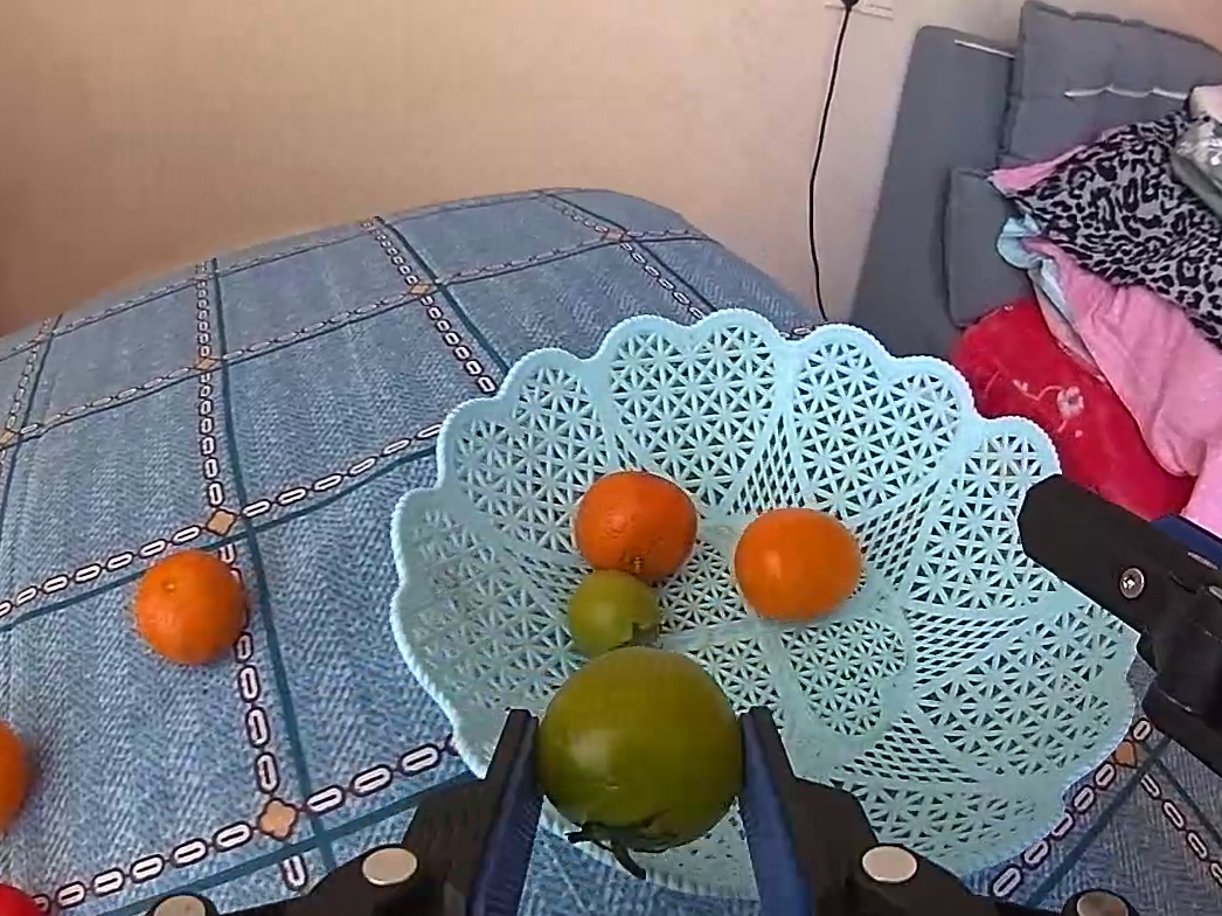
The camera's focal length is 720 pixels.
For someone behind the camera facing the same way, is the light blue basket at pixel (960, 689) on their right-hand side?
(A) yes
(B) no
(A) yes
Would the oval orange fruit at pixel (798, 562) need a longer hook than the green tomato at pixel (636, 742) to pull it in to the camera?
(A) yes
(B) no
(A) yes
If a sonar at the camera pinged, whose echo would come back first, the oval orange fruit at pixel (798, 562) or the green tomato at pixel (636, 742)?
(A) the oval orange fruit
(B) the green tomato
(B) the green tomato
If the robot turned its wrist camera as little as possible so that the oval orange fruit at pixel (798, 562) just slipped out of view, would it turn left or right?
(A) left
(B) right
(A) left
